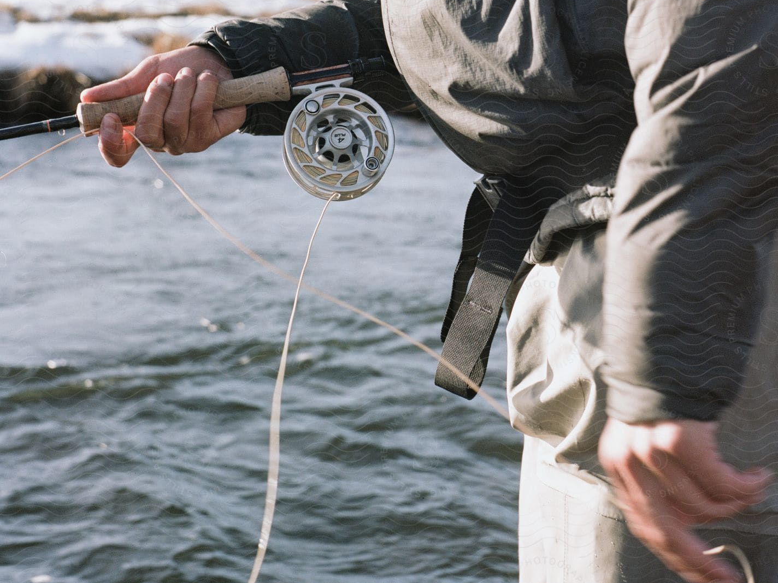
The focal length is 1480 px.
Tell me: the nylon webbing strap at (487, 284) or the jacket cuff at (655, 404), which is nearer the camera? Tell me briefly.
The jacket cuff.
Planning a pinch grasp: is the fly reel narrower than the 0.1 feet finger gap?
No.
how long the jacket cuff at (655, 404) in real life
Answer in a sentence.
I'd guess 0.3 feet.
